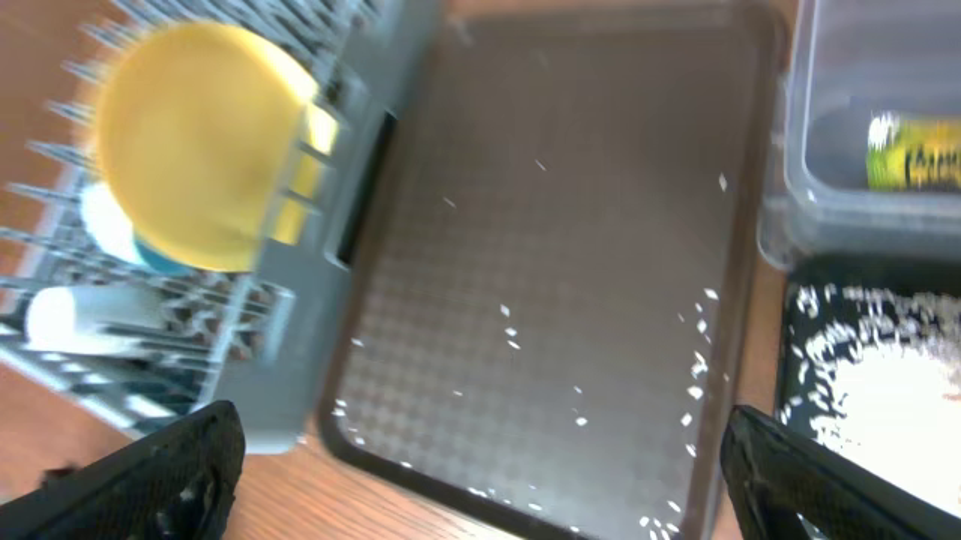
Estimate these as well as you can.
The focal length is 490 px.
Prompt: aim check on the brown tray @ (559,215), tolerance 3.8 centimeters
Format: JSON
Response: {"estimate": false}

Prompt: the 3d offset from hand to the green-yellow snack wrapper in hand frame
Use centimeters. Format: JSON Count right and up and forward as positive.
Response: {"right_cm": 25.1, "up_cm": 2.2, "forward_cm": 21.5}

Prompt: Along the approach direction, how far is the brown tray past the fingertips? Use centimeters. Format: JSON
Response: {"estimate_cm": 28.3}

